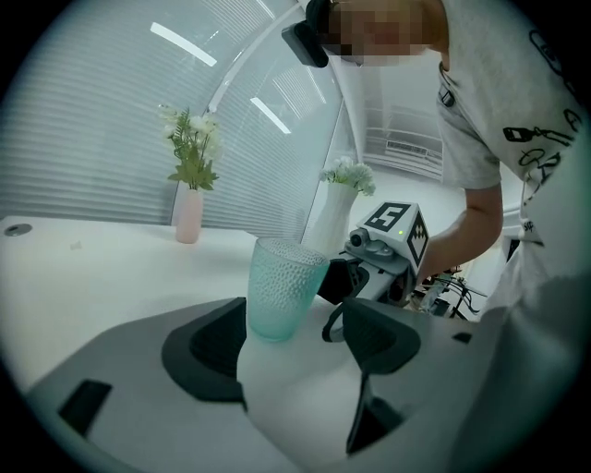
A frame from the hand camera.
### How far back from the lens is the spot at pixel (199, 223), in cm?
29.6 centimeters

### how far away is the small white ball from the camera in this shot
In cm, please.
I can't tell, because I don't see any small white ball.

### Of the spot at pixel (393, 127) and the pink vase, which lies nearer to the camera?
The pink vase

